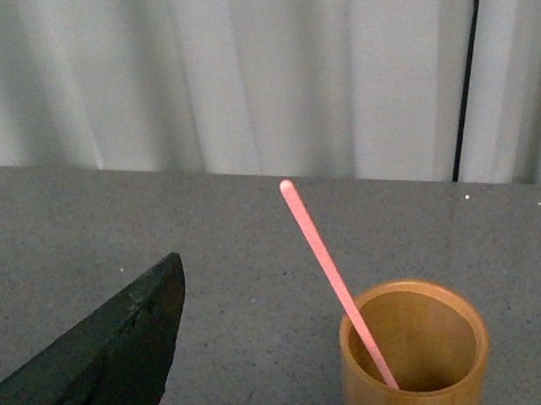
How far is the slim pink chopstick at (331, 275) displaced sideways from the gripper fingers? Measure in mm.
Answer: left 17 millimeters
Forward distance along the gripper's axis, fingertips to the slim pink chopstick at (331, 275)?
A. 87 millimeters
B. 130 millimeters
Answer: B.
